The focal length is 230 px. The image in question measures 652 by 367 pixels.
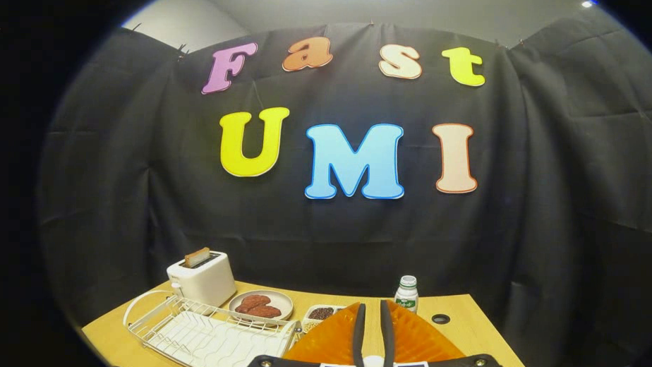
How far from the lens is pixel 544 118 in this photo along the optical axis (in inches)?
21.60

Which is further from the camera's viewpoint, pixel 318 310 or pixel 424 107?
pixel 424 107

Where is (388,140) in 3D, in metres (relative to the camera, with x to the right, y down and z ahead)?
(0.212, -0.179, 0.781)

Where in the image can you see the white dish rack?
[214,344]

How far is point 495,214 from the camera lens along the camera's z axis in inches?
27.08

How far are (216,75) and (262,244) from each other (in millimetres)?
922

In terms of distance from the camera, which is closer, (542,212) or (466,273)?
(542,212)

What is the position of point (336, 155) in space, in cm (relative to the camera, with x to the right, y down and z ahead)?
(3.6, -11.2, 80.9)

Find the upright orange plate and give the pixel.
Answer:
[331, 344]

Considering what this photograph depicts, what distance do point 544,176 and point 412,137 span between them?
0.53 metres

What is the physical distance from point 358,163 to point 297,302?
22.38 inches

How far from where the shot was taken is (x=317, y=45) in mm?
855

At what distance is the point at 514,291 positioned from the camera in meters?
0.57

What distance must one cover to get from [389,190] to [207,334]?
76.6cm

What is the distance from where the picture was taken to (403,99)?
0.78 meters

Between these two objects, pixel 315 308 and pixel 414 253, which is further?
pixel 414 253

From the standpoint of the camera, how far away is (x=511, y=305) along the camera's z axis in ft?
1.82

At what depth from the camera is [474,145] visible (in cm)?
72.4

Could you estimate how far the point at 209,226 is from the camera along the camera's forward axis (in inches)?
34.46
